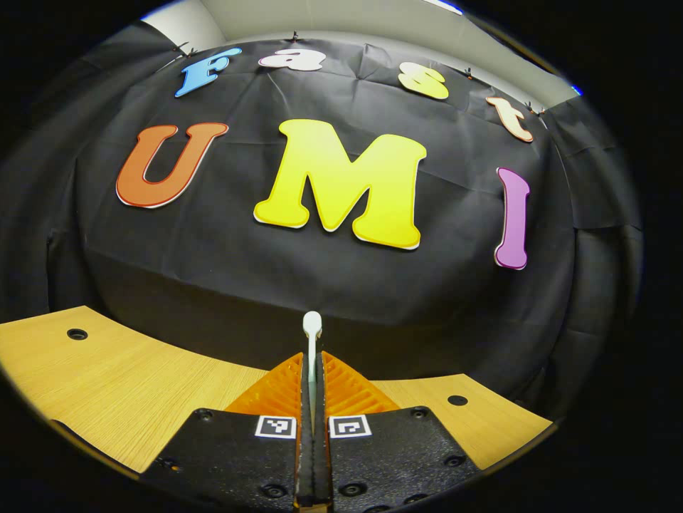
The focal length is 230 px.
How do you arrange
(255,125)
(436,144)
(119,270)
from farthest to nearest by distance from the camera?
(436,144), (255,125), (119,270)

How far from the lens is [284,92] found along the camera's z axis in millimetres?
432

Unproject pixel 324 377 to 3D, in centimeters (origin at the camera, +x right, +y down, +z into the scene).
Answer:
(-0.7, 7.1, 10.2)

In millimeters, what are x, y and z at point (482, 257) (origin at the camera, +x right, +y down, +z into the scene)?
(332, 1, 462)

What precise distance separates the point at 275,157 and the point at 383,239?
0.285 meters

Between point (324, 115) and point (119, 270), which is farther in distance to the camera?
point (324, 115)

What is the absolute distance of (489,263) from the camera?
1.513 ft

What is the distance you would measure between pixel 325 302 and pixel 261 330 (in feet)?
0.419

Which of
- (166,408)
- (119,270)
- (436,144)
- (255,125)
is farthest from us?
(436,144)

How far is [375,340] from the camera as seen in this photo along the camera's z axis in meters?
0.401

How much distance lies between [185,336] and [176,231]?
236mm

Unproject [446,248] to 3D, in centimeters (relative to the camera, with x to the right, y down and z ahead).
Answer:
(22.5, -2.1, 44.9)

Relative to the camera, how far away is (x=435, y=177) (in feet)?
1.521

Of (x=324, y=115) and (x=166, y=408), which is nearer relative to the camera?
(x=166, y=408)

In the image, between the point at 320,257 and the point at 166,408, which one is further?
the point at 320,257

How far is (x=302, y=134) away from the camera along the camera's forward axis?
1.388 feet

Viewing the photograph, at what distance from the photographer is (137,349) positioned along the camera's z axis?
0.852ft

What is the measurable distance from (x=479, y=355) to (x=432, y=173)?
1.688ft

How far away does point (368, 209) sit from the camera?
1.394 ft

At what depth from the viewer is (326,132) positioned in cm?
43.3

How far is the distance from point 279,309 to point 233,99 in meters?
0.600

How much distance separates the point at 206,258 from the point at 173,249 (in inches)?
3.04

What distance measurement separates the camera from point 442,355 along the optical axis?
436 mm
